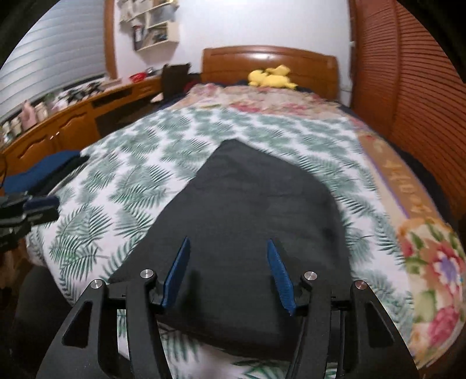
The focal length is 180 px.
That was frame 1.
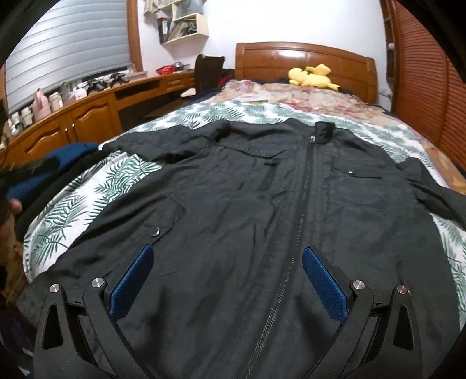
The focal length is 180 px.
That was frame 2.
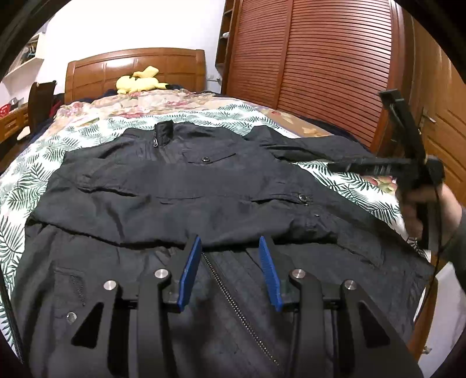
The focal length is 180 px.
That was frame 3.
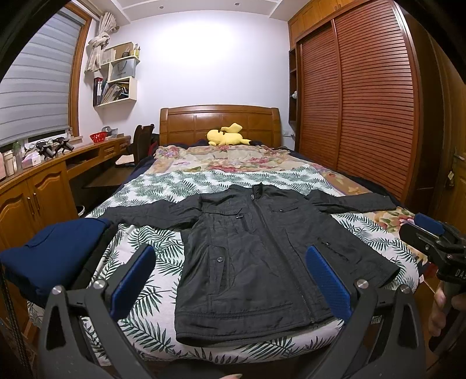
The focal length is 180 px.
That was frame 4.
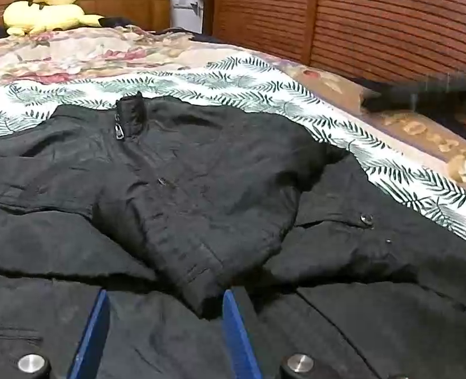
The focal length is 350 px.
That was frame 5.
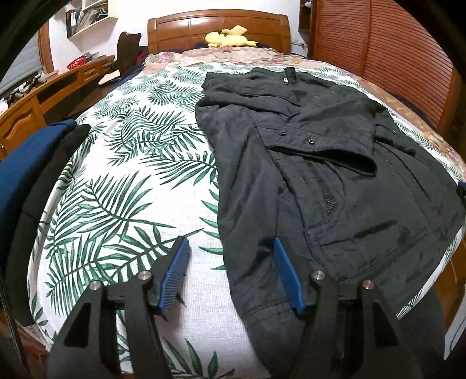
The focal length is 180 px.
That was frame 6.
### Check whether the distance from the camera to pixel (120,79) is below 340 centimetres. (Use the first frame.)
yep

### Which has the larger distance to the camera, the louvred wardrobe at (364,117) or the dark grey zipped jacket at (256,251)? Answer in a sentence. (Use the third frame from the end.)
The louvred wardrobe is deeper.

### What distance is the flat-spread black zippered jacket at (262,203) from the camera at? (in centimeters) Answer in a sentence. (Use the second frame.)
The camera is 23.3 centimetres from the flat-spread black zippered jacket at (262,203).

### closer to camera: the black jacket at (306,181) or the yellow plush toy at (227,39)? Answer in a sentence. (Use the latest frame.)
The black jacket is nearer.

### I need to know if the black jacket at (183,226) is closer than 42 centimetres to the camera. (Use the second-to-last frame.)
yep

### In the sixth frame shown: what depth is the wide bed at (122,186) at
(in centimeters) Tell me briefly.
Approximately 16.3 centimetres.

